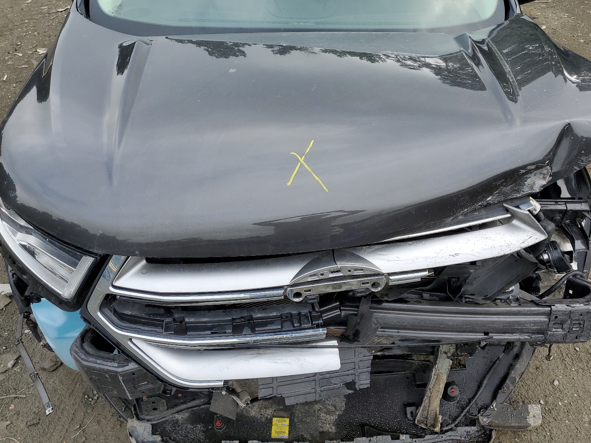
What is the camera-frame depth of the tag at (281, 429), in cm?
144.4
